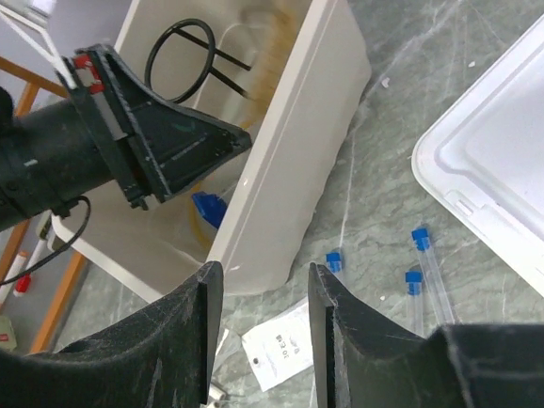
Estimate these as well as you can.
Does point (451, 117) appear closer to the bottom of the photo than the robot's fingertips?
No.

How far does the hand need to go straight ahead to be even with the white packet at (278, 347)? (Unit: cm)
8 cm.

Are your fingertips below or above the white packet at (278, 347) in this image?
Above.

